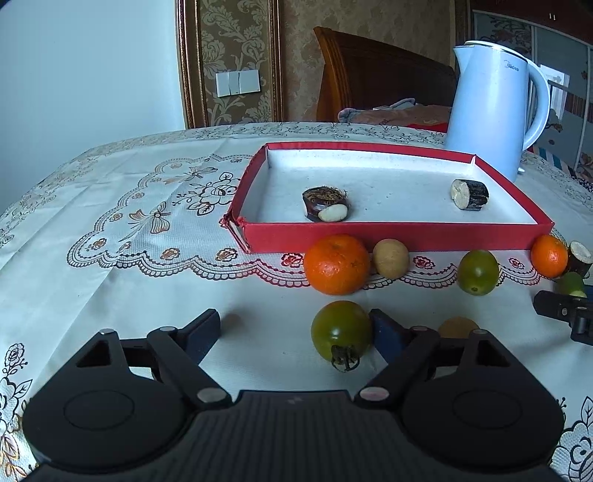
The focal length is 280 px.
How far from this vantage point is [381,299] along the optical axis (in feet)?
0.591

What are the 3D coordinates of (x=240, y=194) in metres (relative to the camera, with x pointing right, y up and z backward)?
(-0.047, 0.046, -0.241)

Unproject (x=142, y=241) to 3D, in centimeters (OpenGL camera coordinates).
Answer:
(-14.2, 0.5, -23.4)

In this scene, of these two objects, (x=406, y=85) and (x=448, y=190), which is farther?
(x=406, y=85)

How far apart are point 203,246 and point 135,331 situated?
97mm

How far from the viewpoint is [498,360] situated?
0.068 meters

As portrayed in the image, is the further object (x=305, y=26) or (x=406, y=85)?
(x=406, y=85)

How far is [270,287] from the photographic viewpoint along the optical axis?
0.629ft

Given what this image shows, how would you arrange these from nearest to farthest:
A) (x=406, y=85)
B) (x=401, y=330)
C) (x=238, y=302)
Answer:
(x=401, y=330), (x=238, y=302), (x=406, y=85)

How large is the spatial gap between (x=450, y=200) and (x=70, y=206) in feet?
1.720

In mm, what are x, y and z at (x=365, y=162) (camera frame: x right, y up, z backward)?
(96, 114, -356)

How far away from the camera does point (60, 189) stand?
1.240ft

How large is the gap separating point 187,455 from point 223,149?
0.473 m

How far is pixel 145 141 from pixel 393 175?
580 millimetres

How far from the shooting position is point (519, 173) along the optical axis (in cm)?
40.6

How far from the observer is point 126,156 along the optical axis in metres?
0.483

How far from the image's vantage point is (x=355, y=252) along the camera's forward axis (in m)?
0.175

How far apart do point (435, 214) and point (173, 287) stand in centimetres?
25.8

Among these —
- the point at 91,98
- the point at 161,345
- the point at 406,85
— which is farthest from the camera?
the point at 406,85

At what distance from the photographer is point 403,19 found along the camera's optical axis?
1.289 metres

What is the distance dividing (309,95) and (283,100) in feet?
0.507

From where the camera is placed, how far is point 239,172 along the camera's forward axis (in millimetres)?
359

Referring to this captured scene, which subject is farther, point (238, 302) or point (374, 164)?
point (374, 164)
